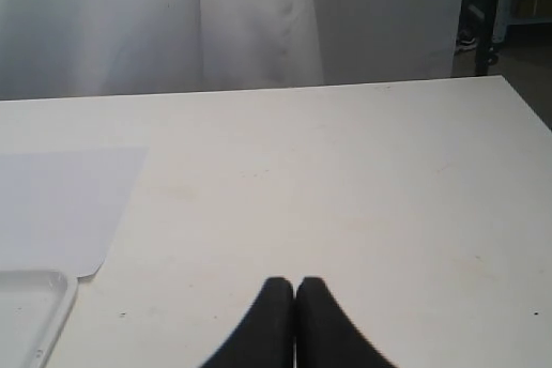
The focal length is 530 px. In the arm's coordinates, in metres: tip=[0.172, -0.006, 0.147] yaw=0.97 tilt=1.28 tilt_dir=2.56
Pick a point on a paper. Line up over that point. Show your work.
Paper: pixel (31, 204)
Where the gripper would land: below the image
Error right in the image: about -0.237 m
Error up in the image: about 0.307 m
Image right, in the arm's axes = (cos(yaw), sin(yaw)) = (cos(0.97), sin(0.97)) = (0.565, 0.825)
Image up, in the arm's axes = (-sin(yaw), cos(yaw)) = (-0.825, 0.565)
Move = error right * image right + error up * image up = -0.237 * (0.565, 0.825) + 0.307 * (-0.825, 0.565) = (-0.387, -0.022) m
Target = tip + move = (0.172, -0.006) + (-0.387, -0.022) = (-0.215, -0.028) m
Length of the move = sqrt((-0.387)^2 + (-0.022)^2) = 0.388 m
Lined up to begin with (within 0.02 m)? 0.388 >= 0.02, so no
